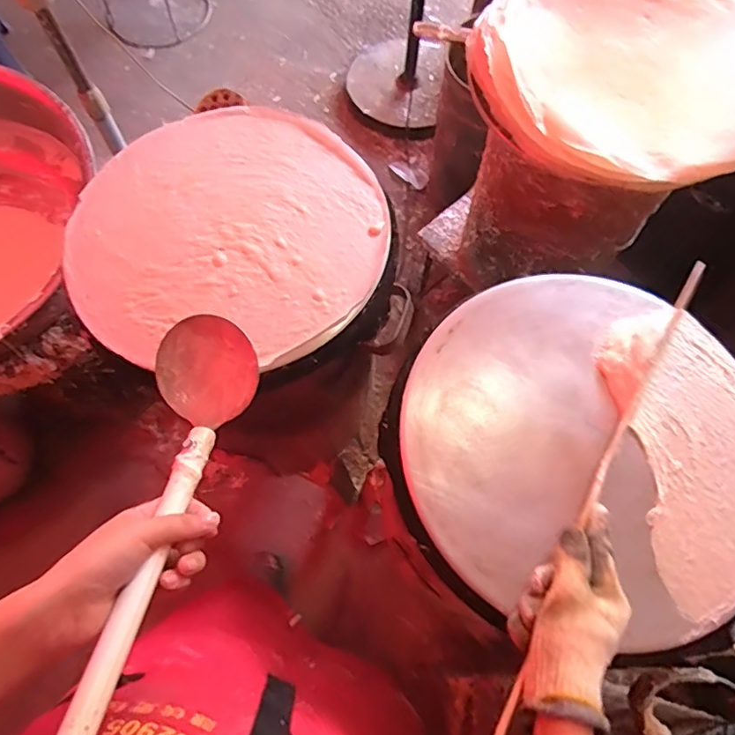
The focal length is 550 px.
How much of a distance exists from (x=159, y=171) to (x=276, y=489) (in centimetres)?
84.1

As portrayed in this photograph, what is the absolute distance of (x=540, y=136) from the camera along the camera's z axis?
664 millimetres

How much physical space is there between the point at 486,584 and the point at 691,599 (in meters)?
0.184

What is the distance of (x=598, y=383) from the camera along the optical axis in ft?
1.894

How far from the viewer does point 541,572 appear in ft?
1.581

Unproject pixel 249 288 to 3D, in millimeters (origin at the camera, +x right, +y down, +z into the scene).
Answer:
(-133, -90, 622)

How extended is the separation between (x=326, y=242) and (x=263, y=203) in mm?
93

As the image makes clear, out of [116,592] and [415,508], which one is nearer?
[116,592]

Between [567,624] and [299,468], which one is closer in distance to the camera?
[567,624]

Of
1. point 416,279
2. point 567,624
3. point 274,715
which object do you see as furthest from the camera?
point 416,279

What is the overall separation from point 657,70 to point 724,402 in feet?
1.343

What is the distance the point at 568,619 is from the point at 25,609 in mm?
366

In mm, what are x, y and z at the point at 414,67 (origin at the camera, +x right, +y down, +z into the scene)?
(150, -956, 1728)

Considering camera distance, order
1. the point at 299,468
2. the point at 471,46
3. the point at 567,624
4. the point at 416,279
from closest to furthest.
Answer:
the point at 567,624
the point at 471,46
the point at 299,468
the point at 416,279

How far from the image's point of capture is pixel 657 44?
2.240 ft

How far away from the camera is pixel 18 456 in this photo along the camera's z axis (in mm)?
1333

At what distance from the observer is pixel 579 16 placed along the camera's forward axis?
733 millimetres

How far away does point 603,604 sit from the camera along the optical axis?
0.429m

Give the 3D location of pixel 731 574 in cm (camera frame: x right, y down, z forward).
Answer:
(33.6, 19.0, 51.9)

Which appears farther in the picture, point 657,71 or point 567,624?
point 657,71

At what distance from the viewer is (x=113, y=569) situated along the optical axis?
365mm

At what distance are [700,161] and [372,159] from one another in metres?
1.272

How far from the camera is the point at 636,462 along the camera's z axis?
21.44 inches
